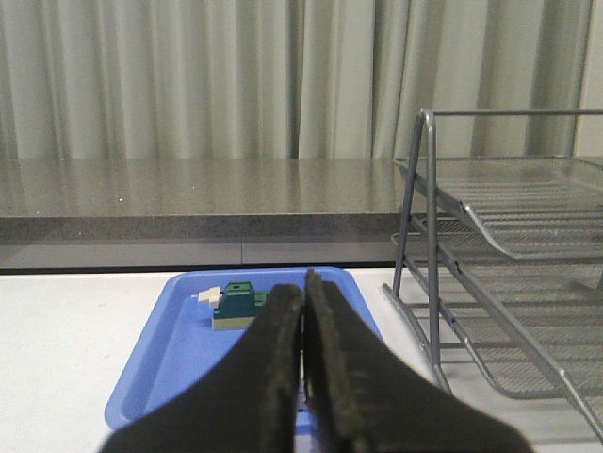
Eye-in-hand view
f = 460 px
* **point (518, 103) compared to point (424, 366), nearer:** point (424, 366)
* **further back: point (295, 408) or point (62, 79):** point (62, 79)
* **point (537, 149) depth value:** 1.4 meters
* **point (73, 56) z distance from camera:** 1.2 meters
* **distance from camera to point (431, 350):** 0.5 meters
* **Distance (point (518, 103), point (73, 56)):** 1.2 meters
